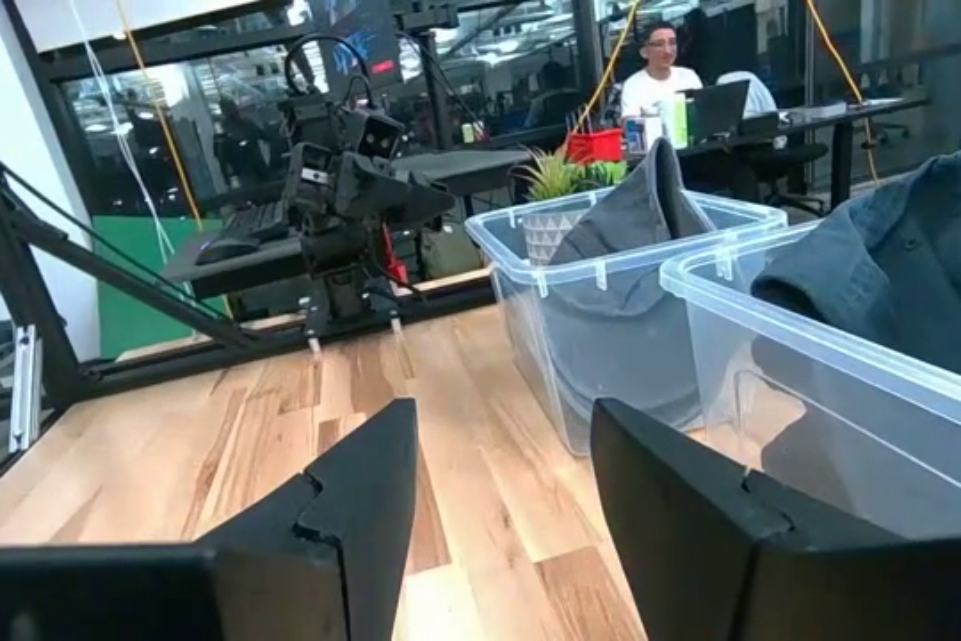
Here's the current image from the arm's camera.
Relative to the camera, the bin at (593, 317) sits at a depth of 37.8 centimetres.
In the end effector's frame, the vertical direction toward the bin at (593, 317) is down.
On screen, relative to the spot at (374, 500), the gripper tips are higher.
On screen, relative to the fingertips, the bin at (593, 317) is higher.
